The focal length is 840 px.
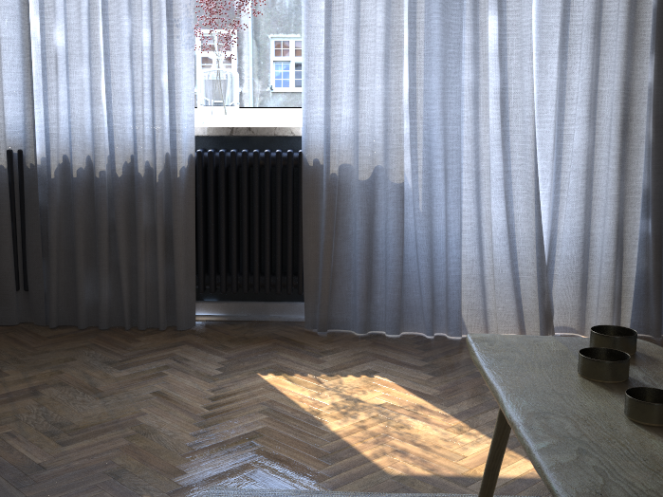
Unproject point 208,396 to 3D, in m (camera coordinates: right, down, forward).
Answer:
(-0.40, 0.48, 2.70)

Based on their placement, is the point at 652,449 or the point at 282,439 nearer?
the point at 652,449

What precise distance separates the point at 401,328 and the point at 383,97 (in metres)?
0.94

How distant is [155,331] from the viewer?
3.44 metres

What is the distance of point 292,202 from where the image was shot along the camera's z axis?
135 inches

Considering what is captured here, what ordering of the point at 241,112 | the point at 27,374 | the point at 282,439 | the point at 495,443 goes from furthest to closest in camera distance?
the point at 241,112, the point at 27,374, the point at 282,439, the point at 495,443

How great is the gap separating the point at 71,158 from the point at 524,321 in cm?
192

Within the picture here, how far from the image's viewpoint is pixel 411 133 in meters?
3.31

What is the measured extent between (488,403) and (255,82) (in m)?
1.78

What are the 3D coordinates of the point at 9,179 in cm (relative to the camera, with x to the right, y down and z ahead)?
(-133, -28, 339)

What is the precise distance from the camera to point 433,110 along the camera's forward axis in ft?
10.9

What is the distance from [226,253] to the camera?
138 inches

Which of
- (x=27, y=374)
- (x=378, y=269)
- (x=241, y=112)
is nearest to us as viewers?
(x=27, y=374)

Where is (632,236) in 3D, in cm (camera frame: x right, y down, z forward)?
(118, -5, 340)

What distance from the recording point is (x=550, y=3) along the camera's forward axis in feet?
10.7

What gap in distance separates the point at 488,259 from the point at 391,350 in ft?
1.76

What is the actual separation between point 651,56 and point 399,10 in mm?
987

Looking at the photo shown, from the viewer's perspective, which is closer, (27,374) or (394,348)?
(27,374)

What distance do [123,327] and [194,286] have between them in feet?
1.14

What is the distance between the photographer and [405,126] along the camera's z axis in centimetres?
335

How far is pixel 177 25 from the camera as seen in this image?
3239 mm

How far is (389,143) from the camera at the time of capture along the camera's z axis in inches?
131

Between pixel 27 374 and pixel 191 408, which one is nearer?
pixel 191 408
